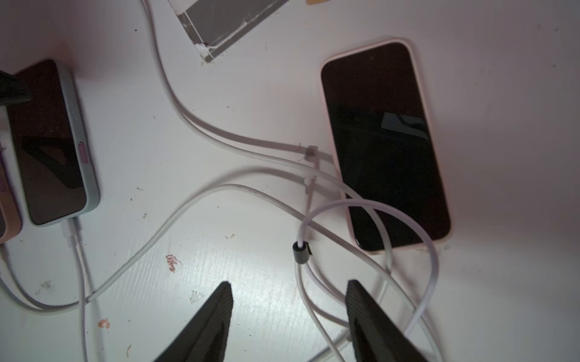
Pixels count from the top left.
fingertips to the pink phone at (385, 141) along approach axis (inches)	3.7
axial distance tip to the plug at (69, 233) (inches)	3.5
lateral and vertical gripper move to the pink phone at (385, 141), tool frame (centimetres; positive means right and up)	(7.7, 4.0)
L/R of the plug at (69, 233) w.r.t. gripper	left
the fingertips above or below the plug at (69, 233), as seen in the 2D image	below
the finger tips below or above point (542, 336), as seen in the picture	above
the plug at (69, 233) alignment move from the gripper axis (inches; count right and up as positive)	(-8.4, -1.8)
